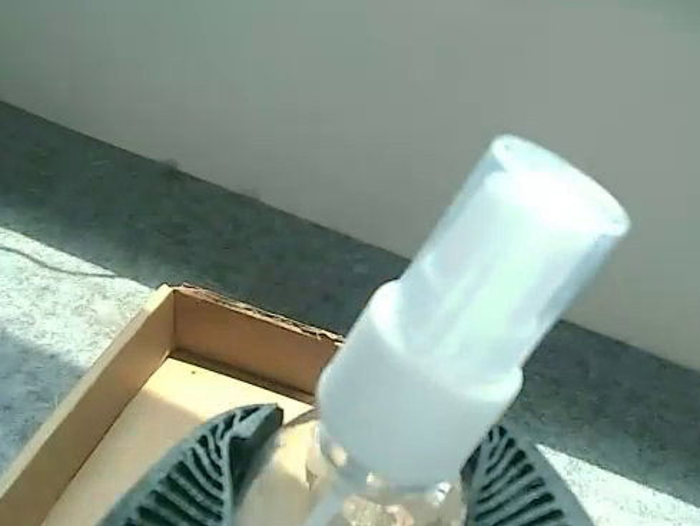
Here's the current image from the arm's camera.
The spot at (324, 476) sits 9.2 centimeters from the camera.
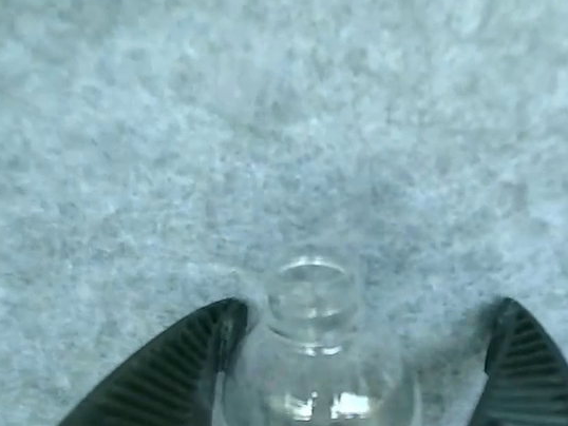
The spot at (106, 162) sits 10.4 centimeters from the camera.
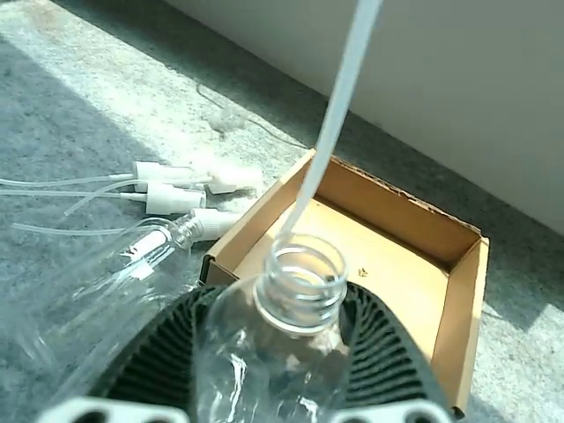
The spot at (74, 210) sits 26.8 centimeters from the camera.
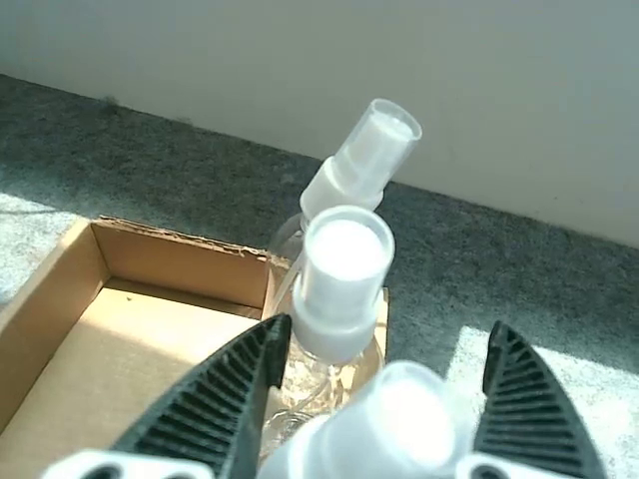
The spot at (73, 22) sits 32.1 centimeters from the camera.
